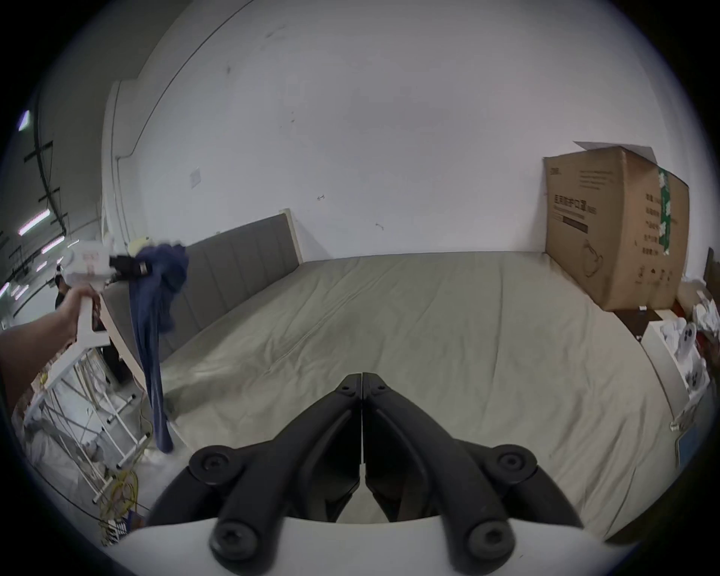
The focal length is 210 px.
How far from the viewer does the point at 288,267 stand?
1.293 metres

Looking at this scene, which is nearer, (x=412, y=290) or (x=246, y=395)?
(x=246, y=395)

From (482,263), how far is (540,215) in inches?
18.47

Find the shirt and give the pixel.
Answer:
(152, 332)

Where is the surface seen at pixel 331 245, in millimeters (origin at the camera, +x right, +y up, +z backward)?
(-177, 270, -1312)

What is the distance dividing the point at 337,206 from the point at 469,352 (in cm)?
105.5

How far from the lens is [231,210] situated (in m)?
1.502

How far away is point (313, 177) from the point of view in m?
1.150

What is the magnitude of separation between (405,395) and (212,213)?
213.8 centimetres

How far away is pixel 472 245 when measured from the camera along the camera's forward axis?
39.49 inches

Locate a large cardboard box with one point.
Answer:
(620, 229)

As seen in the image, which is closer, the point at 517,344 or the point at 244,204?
the point at 517,344

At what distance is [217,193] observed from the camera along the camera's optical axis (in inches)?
58.22

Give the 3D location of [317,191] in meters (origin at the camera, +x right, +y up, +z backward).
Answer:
(-0.259, 0.587, -1.183)

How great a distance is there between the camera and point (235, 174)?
52.47 inches

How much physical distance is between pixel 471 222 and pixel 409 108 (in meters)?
0.669

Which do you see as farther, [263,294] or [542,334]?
[263,294]

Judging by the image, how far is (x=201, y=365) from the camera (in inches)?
21.05

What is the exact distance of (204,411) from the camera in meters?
0.364
